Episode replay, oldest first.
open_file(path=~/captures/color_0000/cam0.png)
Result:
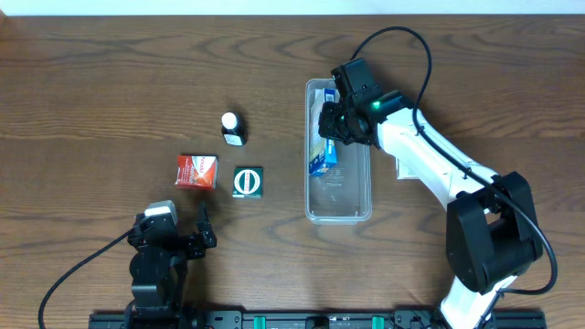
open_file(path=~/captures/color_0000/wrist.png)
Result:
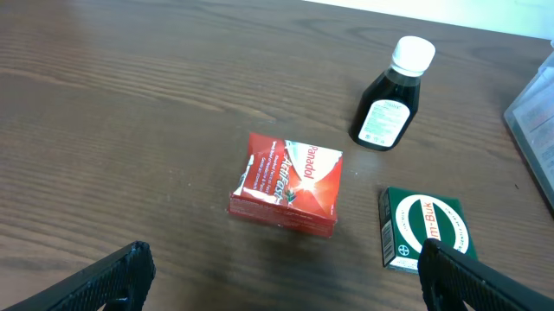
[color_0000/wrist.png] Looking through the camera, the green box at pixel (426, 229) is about 21 centimetres away.
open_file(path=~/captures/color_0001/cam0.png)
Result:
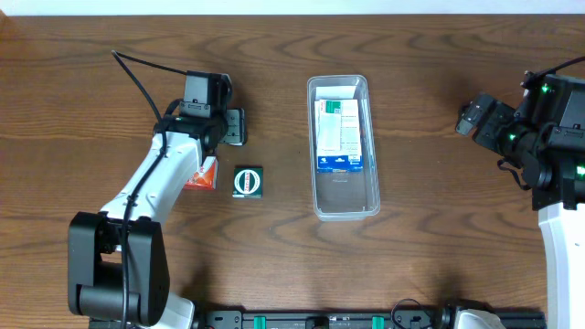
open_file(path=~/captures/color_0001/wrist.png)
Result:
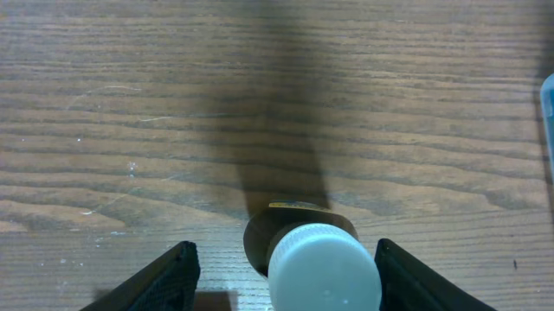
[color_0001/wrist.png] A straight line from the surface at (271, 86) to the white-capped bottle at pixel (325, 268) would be 14 centimetres long.
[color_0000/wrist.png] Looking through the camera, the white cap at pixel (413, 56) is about 23 centimetres away.
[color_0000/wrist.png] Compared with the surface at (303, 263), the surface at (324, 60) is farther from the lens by 19 centimetres.
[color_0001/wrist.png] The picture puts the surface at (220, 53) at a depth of 19 centimetres.
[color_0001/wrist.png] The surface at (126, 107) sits 18 centimetres from the camera.
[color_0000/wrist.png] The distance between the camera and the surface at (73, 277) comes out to 7 centimetres.
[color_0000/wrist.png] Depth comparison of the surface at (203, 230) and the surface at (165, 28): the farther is the surface at (165, 28).
